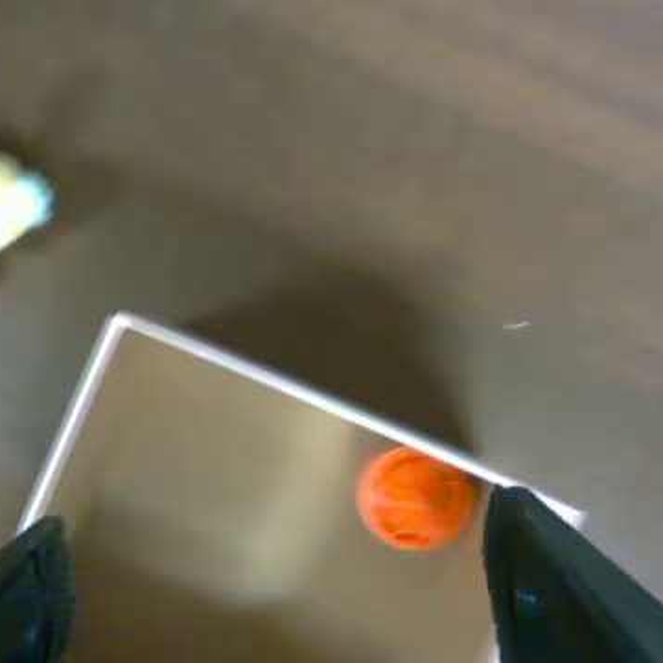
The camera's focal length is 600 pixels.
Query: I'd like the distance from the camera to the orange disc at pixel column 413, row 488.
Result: The orange disc at pixel column 413, row 488 sits about 29.6 cm away.
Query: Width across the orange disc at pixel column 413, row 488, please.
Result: Best guess: 5.5 cm.
